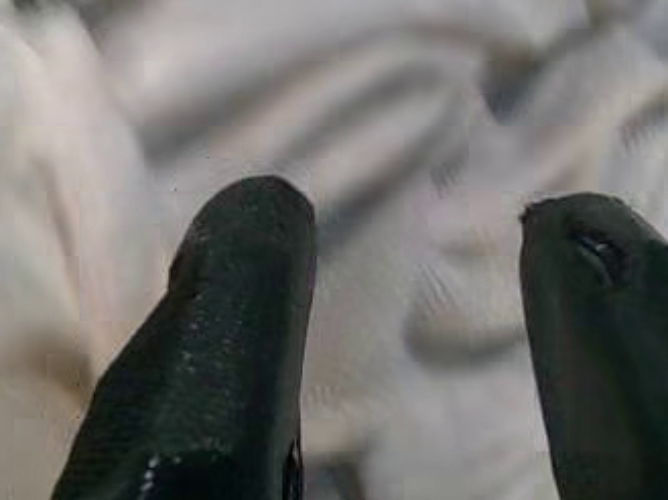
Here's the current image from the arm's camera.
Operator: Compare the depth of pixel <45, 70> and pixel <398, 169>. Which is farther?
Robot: pixel <398, 169>
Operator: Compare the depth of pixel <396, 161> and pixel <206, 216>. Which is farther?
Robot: pixel <396, 161>
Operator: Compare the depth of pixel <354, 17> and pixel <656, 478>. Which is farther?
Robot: pixel <354, 17>
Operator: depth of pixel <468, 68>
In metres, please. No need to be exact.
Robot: ~0.18 m
